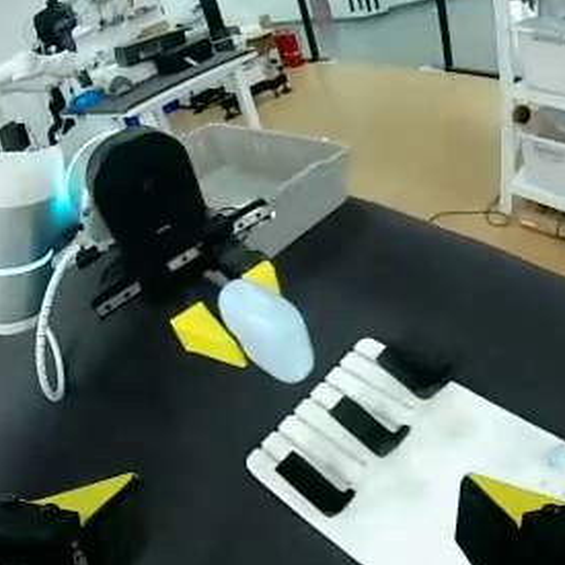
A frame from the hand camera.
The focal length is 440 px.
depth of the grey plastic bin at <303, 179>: 485 millimetres.
